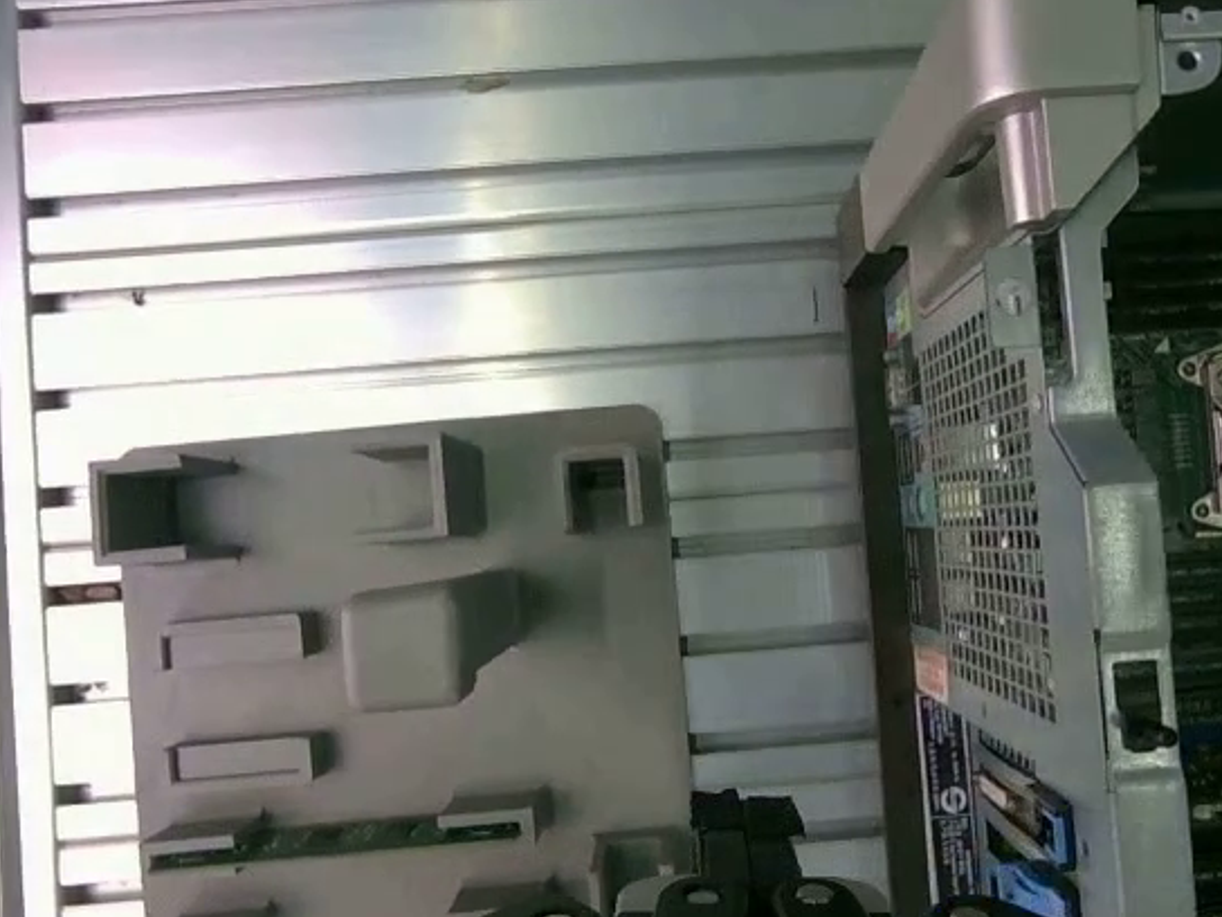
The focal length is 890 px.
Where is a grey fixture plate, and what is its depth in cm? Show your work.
Pixel: (580, 686)
Edge pixels: (131, 717), (680, 651)
Apparent size = √((680 - 131)² + (717 - 651)²) = 553 px
True size ≈ 21.8 cm
Depth = focal length × true size / apparent size = 890 × 21.8 / 553 = 35.1 cm
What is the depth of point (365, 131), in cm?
36.6
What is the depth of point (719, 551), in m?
0.36
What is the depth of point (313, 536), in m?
0.35
